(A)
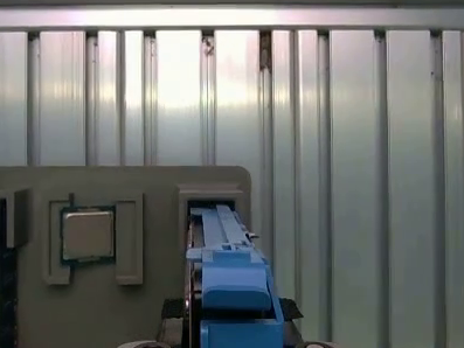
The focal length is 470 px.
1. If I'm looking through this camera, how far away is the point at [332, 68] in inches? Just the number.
12.8
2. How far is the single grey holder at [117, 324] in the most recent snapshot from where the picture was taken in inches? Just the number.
12.1
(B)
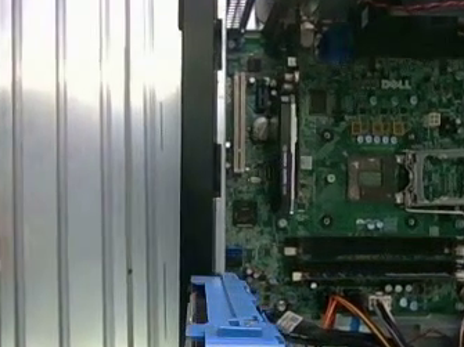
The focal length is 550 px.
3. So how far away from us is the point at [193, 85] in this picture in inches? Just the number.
12.7
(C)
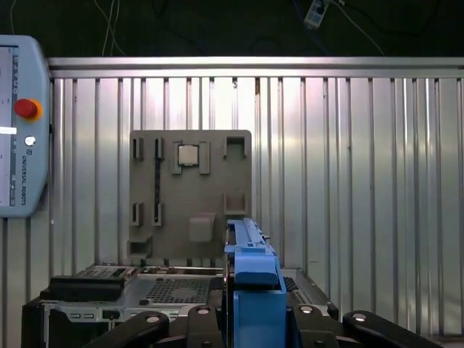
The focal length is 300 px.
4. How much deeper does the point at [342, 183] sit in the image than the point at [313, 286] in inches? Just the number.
3.8
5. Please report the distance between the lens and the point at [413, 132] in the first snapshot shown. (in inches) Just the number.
13.1
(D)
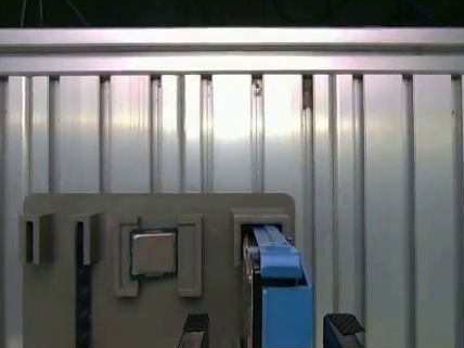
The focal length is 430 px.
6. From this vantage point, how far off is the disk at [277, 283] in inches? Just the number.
7.2
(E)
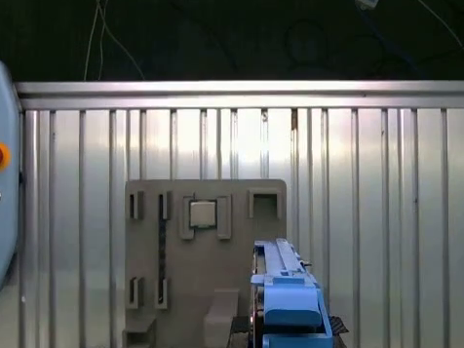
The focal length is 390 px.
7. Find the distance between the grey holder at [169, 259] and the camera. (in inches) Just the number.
19.7
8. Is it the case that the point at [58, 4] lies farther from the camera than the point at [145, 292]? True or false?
True.
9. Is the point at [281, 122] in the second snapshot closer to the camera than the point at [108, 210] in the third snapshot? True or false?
True.
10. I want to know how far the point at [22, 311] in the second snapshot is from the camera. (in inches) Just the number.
18.8
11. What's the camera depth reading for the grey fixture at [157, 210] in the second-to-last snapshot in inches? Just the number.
12.9
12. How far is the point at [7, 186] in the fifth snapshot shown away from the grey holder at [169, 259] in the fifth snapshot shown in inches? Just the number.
8.5
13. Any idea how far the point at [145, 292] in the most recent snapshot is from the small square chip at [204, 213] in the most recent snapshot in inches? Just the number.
5.0
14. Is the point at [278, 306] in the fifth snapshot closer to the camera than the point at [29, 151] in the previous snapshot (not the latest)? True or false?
True.
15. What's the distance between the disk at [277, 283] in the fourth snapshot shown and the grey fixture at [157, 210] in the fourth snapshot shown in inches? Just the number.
6.5
